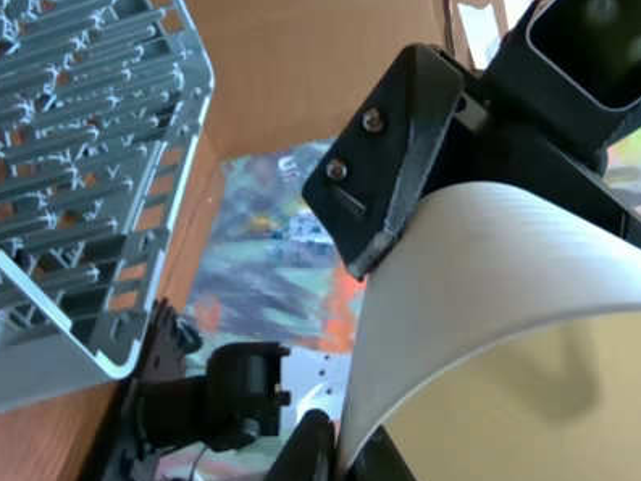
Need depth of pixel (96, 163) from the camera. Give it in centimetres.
approximately 49.3 centimetres
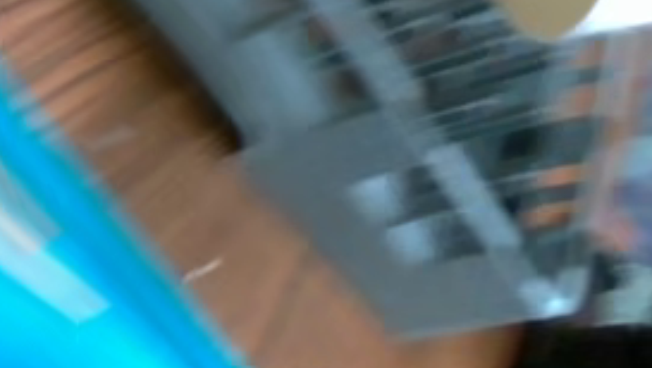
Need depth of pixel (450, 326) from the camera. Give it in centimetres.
approximately 42.2 centimetres
